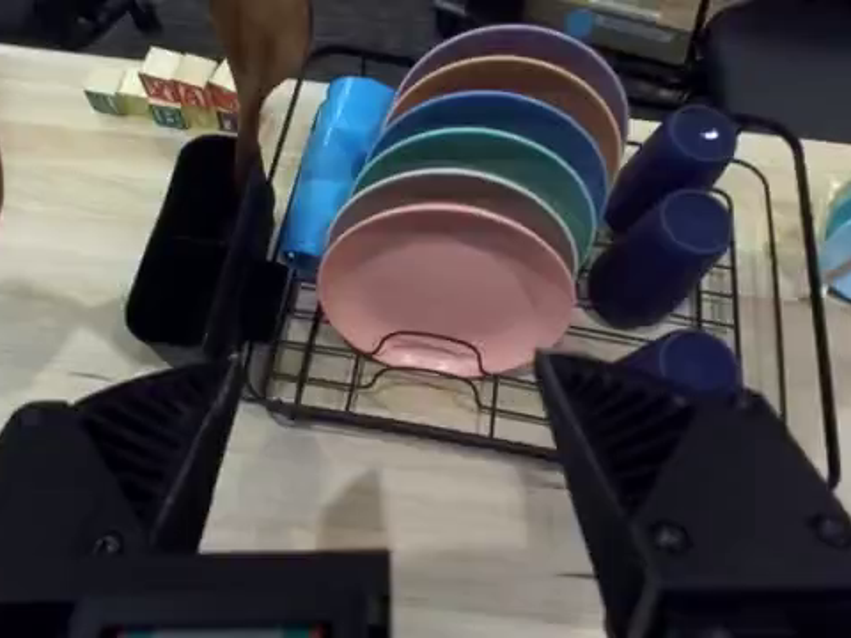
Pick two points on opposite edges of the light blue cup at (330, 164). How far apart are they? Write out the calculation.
Physical span ≈ 16.1 cm
Edges: (291, 264), (365, 78)
Span in pixels = √((365 - 291)² + (264 - 78)²) = 200 px
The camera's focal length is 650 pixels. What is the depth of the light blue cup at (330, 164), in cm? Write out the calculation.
Distance from the camera = focal length · physical span / span in pixels = 650 · 16.1 / 200 = 52.3 cm
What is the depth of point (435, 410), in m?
0.506
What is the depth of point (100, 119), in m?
0.599
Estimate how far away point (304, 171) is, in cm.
49.7
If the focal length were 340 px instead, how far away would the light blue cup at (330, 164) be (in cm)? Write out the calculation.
Distance from the camera = focal length · physical span / span in pixels = 340 · 16.1 / 200 = 27.4 cm
